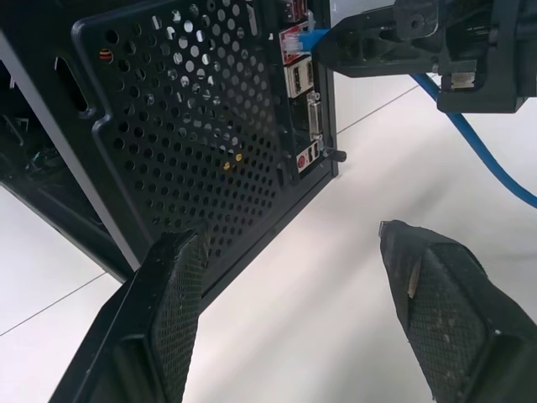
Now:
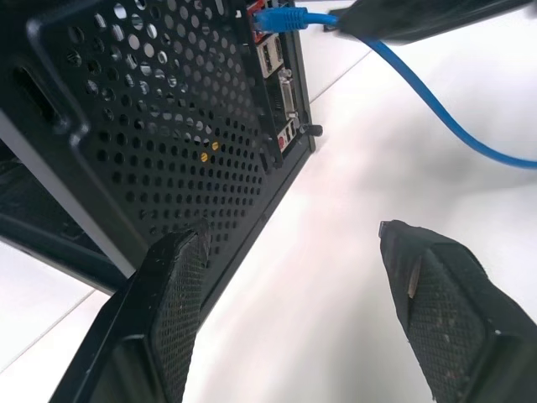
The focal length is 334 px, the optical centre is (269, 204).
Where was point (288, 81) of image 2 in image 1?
[315, 103]
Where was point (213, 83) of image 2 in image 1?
[237, 96]
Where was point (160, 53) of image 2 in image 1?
[188, 62]
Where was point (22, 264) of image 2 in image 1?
[51, 240]
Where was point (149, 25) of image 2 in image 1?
[181, 37]
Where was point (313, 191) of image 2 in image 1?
[327, 213]
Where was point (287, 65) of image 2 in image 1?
[317, 88]
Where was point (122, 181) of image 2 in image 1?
[133, 170]
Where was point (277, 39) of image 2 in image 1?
[309, 63]
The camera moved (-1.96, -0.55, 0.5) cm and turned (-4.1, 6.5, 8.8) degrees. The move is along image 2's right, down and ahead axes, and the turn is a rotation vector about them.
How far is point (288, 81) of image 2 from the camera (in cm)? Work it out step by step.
In image 1: (315, 103)
Lens distortion: small
Corrected for the turn = (315, 103) rotated by (4.1, -6.5, -8.8) degrees = (260, 74)
Parallax in x = 260 - 288 = -28 px
Pixels from centre = 260 - 269 = -9 px
Depth = (focal length * move right - pixels from centre * move ahead) / parallax = (334 * (-1.96) - (-9) * 0.5) / (-28) = (-654.64 - (-4.5)) / (-28) = -650.14 / (-28) = 23.2 cm
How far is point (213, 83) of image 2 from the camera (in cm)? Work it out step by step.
In image 1: (237, 96)
Lens distortion: small
Corrected for the turn = (237, 96) rotated by (4.1, -6.5, -8.8) degrees = (178, 76)
Parallax in x = 178 - 213 = -35 px
Pixels from centre = 178 - 269 = -91 px
Depth = (focal length * move right - pixels from centre * move ahead) / parallax = (334 * (-1.96) - (-91) * 0.5) / (-35) = (-654.64 - (-45.5)) / (-35) = -609.14 / (-35) = 17.4 cm
